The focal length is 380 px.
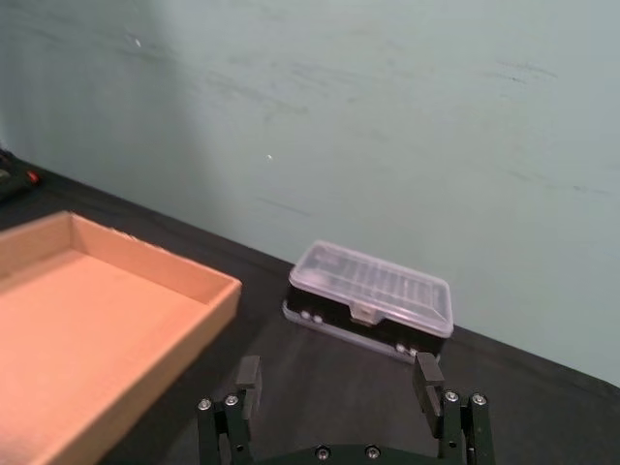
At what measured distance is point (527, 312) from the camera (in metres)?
0.657

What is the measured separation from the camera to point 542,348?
2.198 ft

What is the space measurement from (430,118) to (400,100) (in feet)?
0.185

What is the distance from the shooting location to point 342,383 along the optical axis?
1.035 ft

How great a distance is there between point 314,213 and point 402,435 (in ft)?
1.629

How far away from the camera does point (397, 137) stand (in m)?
0.634

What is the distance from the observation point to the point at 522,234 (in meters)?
0.615

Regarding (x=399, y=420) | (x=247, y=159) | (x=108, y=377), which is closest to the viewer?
(x=108, y=377)

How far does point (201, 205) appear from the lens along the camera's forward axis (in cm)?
82.8

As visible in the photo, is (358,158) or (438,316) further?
(358,158)

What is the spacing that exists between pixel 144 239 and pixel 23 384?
21.6cm

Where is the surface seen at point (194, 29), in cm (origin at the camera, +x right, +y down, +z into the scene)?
(-21.1, -37.5, 69.6)

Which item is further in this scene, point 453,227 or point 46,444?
point 453,227

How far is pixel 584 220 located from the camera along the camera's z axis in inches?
22.67

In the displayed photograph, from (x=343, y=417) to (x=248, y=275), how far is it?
0.195 m

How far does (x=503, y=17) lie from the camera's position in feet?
1.731

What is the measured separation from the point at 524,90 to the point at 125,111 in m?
0.758

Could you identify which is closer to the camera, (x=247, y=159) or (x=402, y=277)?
(x=402, y=277)

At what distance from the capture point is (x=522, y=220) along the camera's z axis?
60.8 cm

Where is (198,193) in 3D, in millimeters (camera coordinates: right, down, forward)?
(-239, -86, 820)

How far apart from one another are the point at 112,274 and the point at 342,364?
23.8 centimetres

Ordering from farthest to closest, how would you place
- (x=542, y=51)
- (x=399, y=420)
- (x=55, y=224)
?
(x=542, y=51), (x=55, y=224), (x=399, y=420)

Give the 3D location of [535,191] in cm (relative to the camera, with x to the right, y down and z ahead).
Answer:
(35.0, -6.5, 58.7)
